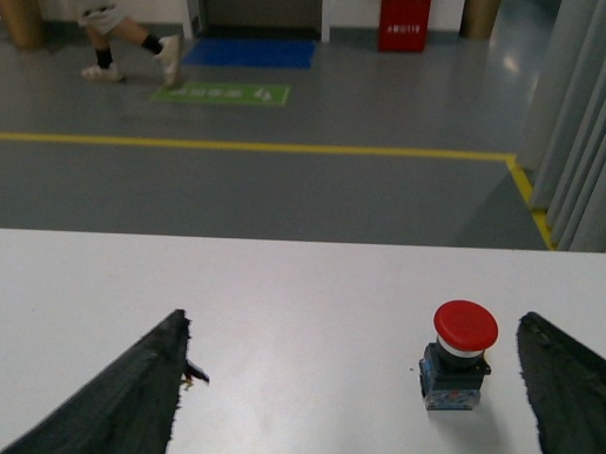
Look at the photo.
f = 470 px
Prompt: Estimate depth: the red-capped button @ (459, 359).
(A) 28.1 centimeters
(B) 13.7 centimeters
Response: A

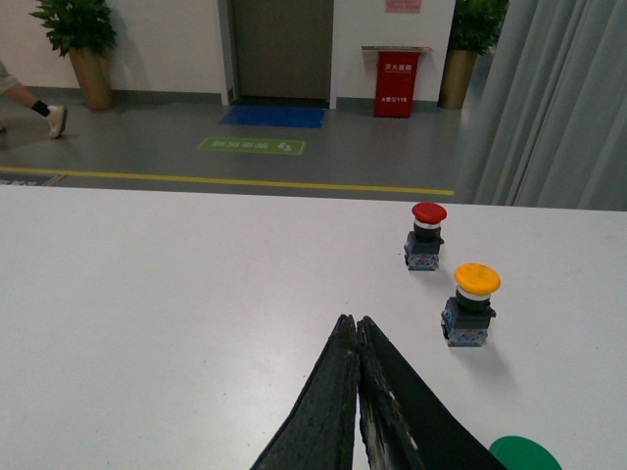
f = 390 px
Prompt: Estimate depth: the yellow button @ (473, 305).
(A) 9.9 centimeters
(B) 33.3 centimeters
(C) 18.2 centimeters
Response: B

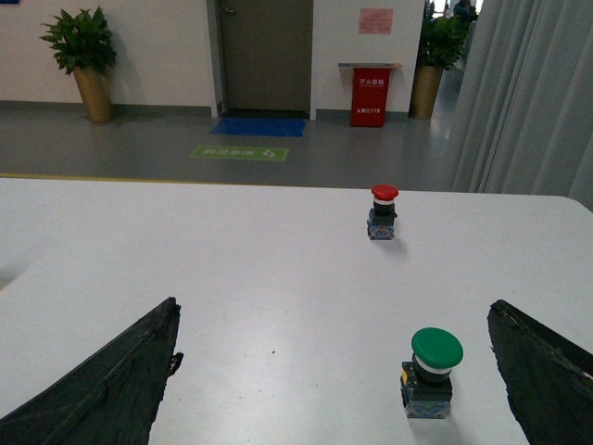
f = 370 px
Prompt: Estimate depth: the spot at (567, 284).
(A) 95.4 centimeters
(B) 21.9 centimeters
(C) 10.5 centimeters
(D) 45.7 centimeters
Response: D

